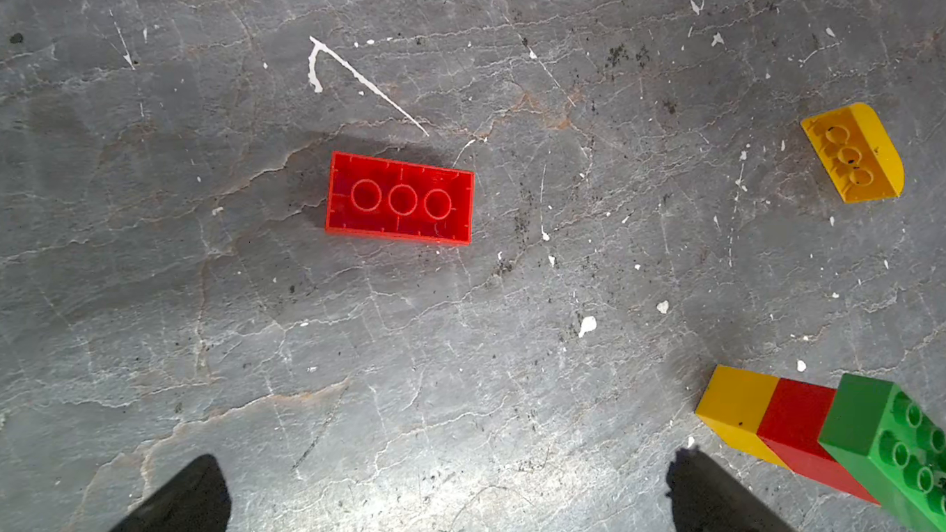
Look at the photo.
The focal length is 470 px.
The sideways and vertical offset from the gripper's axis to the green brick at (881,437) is 16.7 centimetres to the right and 6.3 centimetres down.
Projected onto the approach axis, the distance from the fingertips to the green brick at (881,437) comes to 6.4 centimetres.
